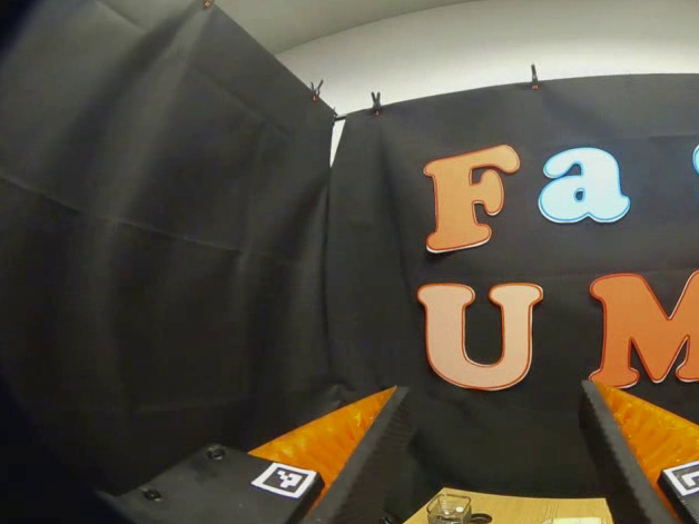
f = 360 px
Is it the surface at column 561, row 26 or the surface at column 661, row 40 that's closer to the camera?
The surface at column 661, row 40 sits closer.

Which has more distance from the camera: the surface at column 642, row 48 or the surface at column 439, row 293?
Probably the surface at column 642, row 48.

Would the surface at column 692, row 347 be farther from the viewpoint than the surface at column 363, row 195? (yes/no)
no

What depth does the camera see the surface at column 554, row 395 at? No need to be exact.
Looks like 26 inches.

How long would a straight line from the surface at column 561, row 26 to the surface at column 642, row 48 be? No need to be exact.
I'd say 20 inches.

